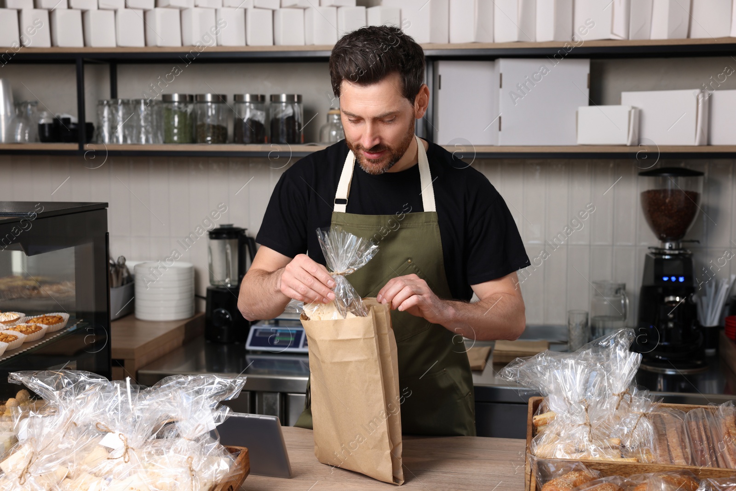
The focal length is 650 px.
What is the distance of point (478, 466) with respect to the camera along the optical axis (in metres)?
1.25

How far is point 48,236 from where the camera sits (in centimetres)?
137

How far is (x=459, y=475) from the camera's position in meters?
1.21

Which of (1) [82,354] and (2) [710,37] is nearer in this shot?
(1) [82,354]

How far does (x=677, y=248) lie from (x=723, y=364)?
0.46 metres

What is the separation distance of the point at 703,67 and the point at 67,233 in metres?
2.42

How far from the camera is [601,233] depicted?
2.74m

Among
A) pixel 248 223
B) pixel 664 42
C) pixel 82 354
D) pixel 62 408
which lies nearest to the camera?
pixel 62 408

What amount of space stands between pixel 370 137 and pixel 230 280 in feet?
5.32

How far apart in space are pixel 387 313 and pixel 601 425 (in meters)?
0.40

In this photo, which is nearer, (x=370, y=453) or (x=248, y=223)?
(x=370, y=453)

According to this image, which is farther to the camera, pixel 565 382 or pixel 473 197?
pixel 473 197

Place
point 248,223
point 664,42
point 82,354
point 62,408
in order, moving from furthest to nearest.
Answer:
point 248,223 → point 664,42 → point 82,354 → point 62,408

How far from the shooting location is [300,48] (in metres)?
2.50

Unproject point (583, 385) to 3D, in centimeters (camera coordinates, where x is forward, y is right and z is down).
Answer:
(112, 37, 24)

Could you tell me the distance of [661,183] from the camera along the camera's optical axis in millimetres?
2564

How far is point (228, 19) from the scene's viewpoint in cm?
254

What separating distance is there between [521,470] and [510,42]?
5.58ft

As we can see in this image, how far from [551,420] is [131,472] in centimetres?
68

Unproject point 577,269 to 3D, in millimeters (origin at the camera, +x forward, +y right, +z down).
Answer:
(2785, 896, 102)

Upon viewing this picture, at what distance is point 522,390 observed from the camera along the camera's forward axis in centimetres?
213

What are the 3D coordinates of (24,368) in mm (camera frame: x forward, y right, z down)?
(1322, -696, 250)

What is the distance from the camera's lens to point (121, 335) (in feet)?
8.29
